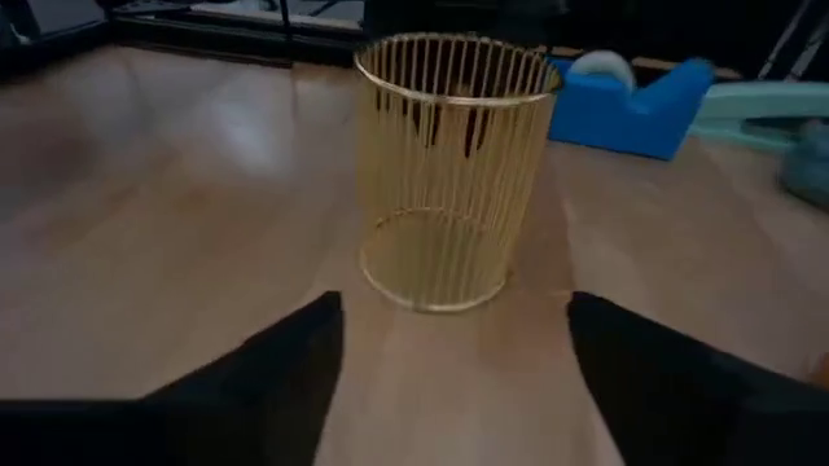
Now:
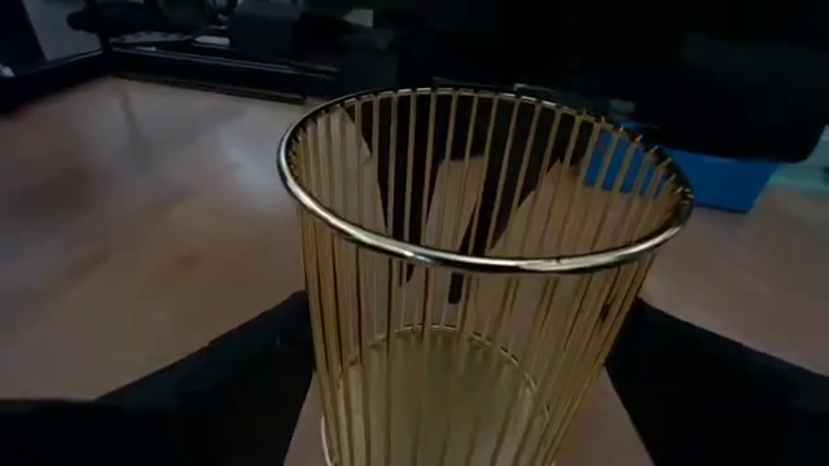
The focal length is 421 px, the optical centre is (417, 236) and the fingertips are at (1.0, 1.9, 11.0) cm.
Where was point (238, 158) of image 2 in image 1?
[233, 119]
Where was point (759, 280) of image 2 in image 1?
[663, 212]
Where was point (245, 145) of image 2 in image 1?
[239, 107]
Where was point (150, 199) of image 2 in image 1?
[158, 154]
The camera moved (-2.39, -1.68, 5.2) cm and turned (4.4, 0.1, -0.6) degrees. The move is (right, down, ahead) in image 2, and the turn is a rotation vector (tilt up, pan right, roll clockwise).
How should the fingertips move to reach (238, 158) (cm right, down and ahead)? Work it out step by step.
In image 1: (233, 119)
Lens distortion: small
With the camera's turn undone = (233, 119) rotated by (-4.4, -0.1, 0.6) degrees = (237, 151)
Shift in y = 151 - 158 = -7 px, too small to triangulate
Depth by eye ≈ 30.2 cm
Right of the camera = (x - centre x) · depth / focal length = (238 - 417) · 30.2 / 421 = -12.8 cm
Down from the camera = (y - centre y) · depth / focal length = (158 - 236) · 30.2 / 421 = -5.6 cm
From the fingertips = (right, down, depth) - fingertips = (-12.8, -5.6, 30.2) - (1.0, 1.9, 11.0) = (-13.8, -7.5, 19.2) cm
Would closing now pinch that exact spot? no
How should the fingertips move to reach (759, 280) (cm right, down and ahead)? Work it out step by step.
In image 1: (663, 212)
Lens distortion: small
With the camera's turn undone = (663, 212) rotated by (-4.4, -0.1, 0.6) degrees = (662, 247)
Shift in x = 662 - 759 = -97 px
Pixels from centre = 662 - 417 = 245 px
Depth = (focal length · move right - pixels from centre · move ahead) / shift = (421 · (-2.39) - 245 · 5.2) / (-97) = (-1006.19 - 1274) / (-97) = -2280.19 / (-97) = 23.5 cm
Right of the camera ≈ 19.4 cm
Down from the camera ≈ 2.5 cm
From the fingertips = (right, down, depth) - fingertips = (19.4, 2.5, 23.5) - (1.0, 1.9, 11.0) = (18.4, 0.6, 12.5) cm
Would closing now pinch that exact spot? no
